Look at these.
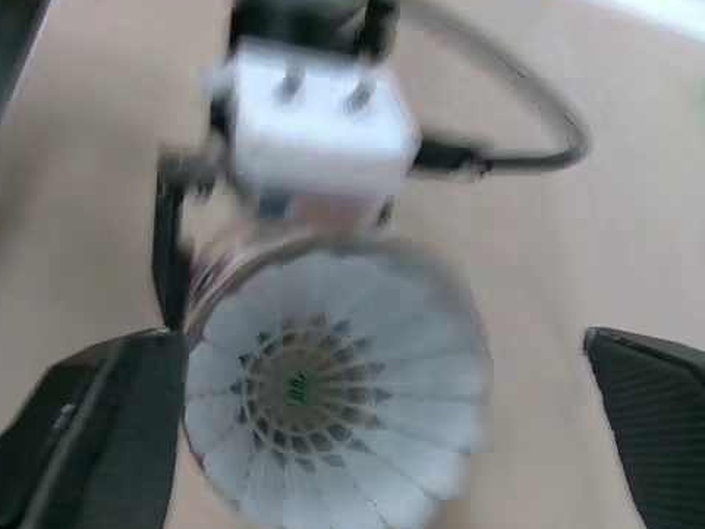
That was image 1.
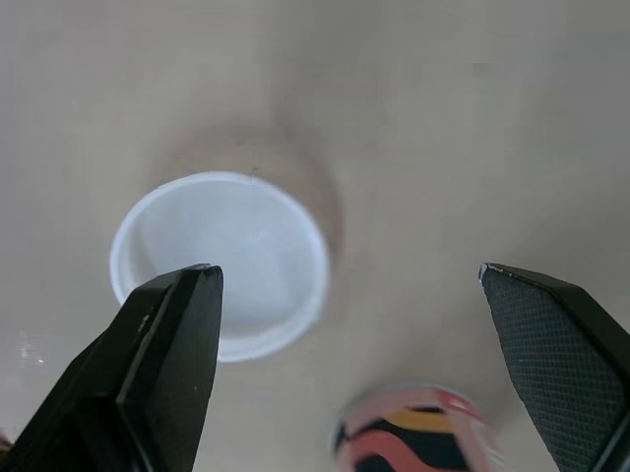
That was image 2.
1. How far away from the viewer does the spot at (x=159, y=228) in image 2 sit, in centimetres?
12.5cm
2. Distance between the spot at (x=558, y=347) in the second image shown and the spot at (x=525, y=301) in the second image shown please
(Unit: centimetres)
1.3cm
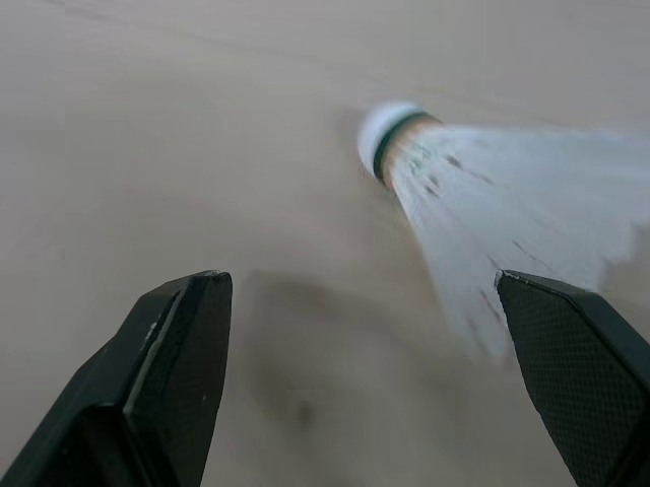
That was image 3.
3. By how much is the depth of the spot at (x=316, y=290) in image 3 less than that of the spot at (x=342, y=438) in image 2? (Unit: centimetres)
4.8cm
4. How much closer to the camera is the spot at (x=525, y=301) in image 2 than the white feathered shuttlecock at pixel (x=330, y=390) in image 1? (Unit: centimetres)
6.0cm
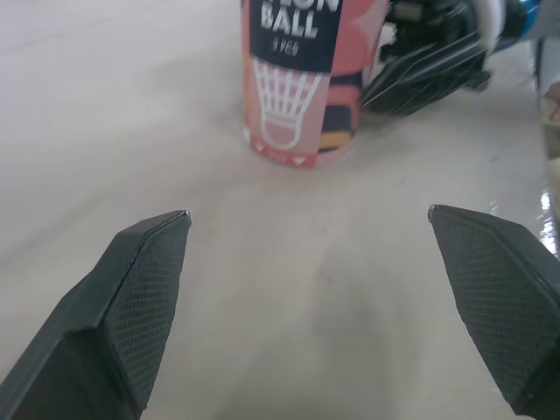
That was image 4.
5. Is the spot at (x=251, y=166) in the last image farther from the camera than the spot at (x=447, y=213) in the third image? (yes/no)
yes
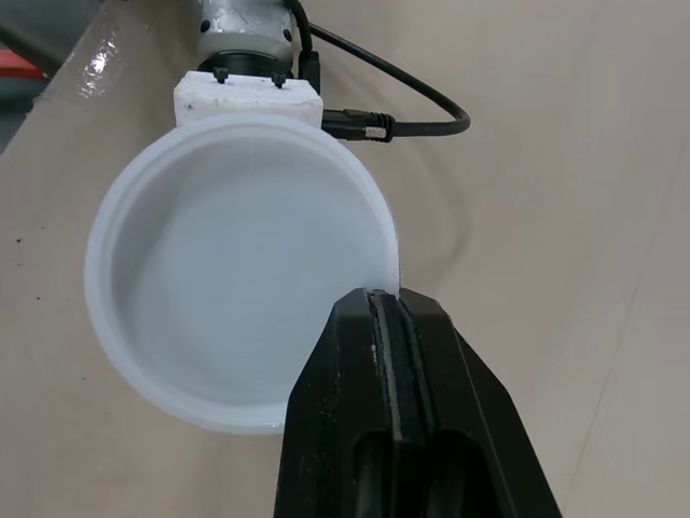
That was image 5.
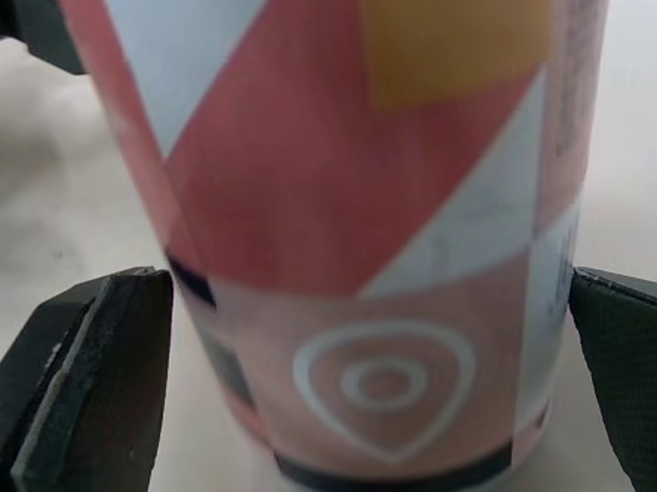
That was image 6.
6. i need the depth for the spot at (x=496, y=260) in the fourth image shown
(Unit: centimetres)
7.0cm
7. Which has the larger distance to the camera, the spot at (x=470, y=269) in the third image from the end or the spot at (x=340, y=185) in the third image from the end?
the spot at (x=340, y=185) in the third image from the end
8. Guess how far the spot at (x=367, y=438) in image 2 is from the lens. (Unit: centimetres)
14.8cm
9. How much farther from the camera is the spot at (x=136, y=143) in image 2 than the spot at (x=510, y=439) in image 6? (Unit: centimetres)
2.3cm
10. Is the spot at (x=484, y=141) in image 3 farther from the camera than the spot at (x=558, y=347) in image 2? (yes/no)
yes
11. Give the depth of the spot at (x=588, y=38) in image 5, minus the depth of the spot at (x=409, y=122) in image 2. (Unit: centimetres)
18.8cm
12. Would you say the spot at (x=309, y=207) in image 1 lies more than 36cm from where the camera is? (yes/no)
no
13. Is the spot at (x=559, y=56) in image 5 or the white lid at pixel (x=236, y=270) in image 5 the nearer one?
the white lid at pixel (x=236, y=270) in image 5
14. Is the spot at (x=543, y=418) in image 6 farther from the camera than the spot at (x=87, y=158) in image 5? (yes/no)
no
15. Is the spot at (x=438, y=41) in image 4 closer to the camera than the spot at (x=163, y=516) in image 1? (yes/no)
no
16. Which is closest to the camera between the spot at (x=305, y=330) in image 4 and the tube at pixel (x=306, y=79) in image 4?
the spot at (x=305, y=330) in image 4
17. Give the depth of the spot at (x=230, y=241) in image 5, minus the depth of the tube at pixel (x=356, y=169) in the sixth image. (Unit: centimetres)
4.8cm
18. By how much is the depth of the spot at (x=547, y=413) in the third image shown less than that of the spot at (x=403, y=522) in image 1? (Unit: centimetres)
5.1cm
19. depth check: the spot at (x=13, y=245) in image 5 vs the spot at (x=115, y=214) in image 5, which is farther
the spot at (x=13, y=245) in image 5
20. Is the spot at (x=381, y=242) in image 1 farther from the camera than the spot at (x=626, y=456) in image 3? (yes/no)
yes
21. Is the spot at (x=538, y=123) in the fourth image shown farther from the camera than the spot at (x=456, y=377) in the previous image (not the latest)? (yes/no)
yes
